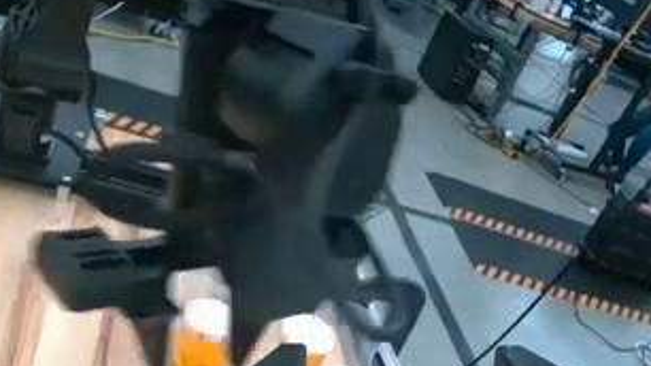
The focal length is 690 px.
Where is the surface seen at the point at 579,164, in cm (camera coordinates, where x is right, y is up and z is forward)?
(182.3, 12.3, 491.7)

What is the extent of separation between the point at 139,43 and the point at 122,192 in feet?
10.621

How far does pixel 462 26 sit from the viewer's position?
5.232 meters

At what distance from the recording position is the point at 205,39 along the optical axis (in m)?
0.321

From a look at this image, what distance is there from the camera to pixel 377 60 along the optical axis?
0.284m

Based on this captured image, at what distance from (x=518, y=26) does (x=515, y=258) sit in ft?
8.515

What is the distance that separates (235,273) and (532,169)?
15.214 feet

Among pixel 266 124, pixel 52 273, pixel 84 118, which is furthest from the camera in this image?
pixel 84 118

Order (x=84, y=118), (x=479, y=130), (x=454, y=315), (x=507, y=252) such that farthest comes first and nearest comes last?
1. (x=479, y=130)
2. (x=507, y=252)
3. (x=454, y=315)
4. (x=84, y=118)

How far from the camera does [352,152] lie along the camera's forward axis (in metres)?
0.289

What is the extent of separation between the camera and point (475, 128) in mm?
4945

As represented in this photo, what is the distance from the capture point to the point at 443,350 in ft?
7.804

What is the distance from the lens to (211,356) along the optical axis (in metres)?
0.532

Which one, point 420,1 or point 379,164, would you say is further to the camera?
point 420,1

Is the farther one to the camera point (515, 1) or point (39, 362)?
point (515, 1)

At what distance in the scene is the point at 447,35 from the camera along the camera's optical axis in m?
5.337

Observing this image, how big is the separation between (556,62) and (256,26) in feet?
17.491

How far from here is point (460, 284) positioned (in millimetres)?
2869

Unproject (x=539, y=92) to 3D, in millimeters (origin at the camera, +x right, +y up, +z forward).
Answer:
(1645, 684, 5338)

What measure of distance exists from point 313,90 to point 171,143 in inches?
4.34

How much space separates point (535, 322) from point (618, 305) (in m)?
0.733

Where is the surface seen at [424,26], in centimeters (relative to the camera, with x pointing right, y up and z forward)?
(88.6, 137.3, 627.4)

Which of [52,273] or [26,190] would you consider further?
[26,190]
